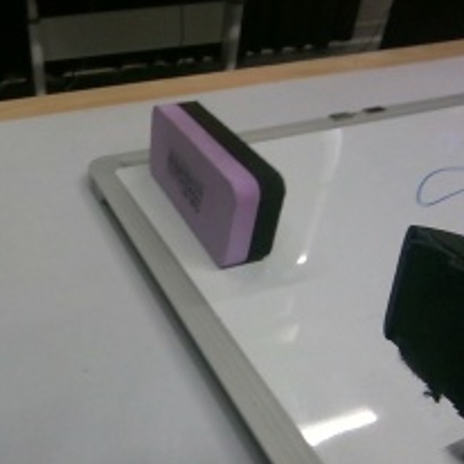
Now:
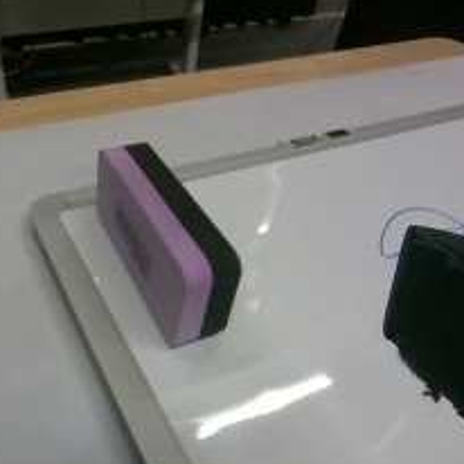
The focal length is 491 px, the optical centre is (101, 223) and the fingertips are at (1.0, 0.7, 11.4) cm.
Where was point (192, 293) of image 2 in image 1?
[241, 208]
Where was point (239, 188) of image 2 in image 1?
[282, 152]
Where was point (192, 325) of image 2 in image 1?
[240, 245]
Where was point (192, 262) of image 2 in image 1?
[241, 179]
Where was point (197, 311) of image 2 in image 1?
[245, 229]
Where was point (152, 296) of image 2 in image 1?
[201, 225]
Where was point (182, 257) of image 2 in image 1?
[232, 175]
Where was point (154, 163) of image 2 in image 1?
[204, 115]
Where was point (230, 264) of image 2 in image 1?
[276, 183]
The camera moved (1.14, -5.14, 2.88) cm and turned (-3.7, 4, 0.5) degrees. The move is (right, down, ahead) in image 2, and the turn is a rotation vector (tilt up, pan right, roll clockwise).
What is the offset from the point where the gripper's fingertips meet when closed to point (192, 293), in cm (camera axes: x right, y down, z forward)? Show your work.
In image 1: (241, 208)
Lens distortion: small
Corrected for the turn = (241, 208) rotated by (3.7, -4, -0.5) degrees = (205, 176)
Disparity in y = 176 − 293 = -117 px
Pixels from centre = 176 − 223 = -47 px
Depth = (focal length × move down − pixels from centre × move ahead) ÷ disparity = (491 × (-5.14) − (-47) × 2.88) ÷ (-117) = (-2523.74 − (-135.36)) ÷ (-117) = -2388.38 ÷ (-117) = 20.4 cm
Right of the camera = (x − centre x) × depth ÷ focal length = (192 − 101) × 20.4 ÷ 491 = 3.8 cm
Down from the camera = (y − centre y) × depth ÷ focal length = (293 − 223) × 20.4 ÷ 491 = 2.9 cm
From the fingertips = (right, down, depth) − fingertips = (3.8, 2.9, 20.4) − (1.0, 0.7, 11.4) = (2.8, 2.2, 9.0) cm
If I closed now, would that point be between the fingertips? no
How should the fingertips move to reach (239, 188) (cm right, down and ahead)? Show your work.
In image 1: (282, 152)
Lens distortion: small
Corrected for the turn = (282, 152) rotated by (3.7, -4, -0.5) degrees = (245, 120)
Disparity in y = 120 − 188 = -68 px
Pixels from centre = 120 − 223 = -103 px
Depth = (focal length × move down − pixels from centre × move ahead) ÷ disparity = (491 × (-5.14) − (-103) × 2.88) ÷ (-68) = (-2523.74 − (-296.64)) ÷ (-68) = -2227.1 ÷ (-68) = 32.8 cm
Right of the camera = (x − centre x) × depth ÷ focal length = (239 − 101) × 32.8 ÷ 491 = 9.2 cm
Down from the camera = (y − centre y) × depth ÷ focal length = (188 − 223) × 32.8 ÷ 491 = -2.3 cm
From the fingertips = (right, down, depth) − fingertips = (9.2, -2.3, 32.8) − (1.0, 0.7, 11.4) = (8.2, -3.0, 21.4) cm
If I closed now, would that point be between the fingertips? no
